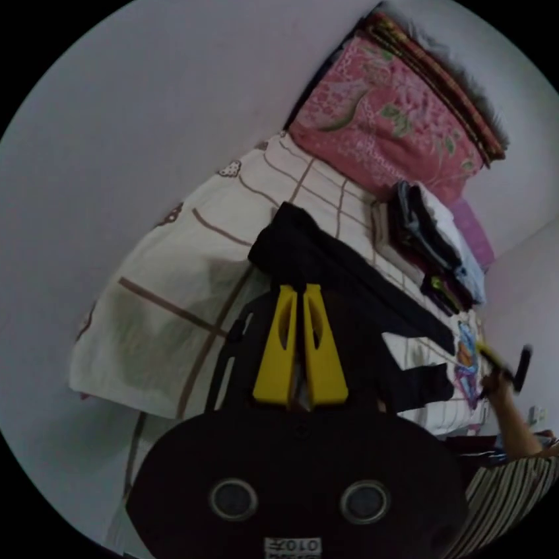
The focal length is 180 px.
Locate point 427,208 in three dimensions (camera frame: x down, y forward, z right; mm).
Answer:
(-334, 636, 661)

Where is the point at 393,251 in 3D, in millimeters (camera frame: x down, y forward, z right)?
(-146, 826, 574)

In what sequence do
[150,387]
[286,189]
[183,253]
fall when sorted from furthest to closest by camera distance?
[286,189], [183,253], [150,387]

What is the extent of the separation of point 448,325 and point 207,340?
147.9 cm

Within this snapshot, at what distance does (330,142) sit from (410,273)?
87.1 centimetres

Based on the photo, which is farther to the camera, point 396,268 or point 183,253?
point 396,268

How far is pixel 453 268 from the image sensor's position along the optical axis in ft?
2.286

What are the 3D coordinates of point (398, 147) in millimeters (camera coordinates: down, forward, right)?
(-744, 734, 640)

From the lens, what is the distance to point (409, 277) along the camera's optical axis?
90.0 centimetres

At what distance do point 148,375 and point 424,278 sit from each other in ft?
4.232

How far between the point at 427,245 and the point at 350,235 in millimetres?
378

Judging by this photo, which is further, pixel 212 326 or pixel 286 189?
pixel 286 189

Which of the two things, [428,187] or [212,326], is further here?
[428,187]

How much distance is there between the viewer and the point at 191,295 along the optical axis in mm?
408

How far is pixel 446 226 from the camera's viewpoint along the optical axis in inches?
25.43

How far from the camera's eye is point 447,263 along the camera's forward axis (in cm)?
70.2

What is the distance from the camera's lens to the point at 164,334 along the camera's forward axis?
35.4cm

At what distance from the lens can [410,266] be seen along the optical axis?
0.843 m

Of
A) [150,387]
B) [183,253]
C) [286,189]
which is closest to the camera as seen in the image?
[150,387]

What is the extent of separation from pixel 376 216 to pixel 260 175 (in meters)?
0.706

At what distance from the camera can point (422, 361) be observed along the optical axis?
0.650m

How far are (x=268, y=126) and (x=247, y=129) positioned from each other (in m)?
0.221

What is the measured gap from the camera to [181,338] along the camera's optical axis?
37.3cm
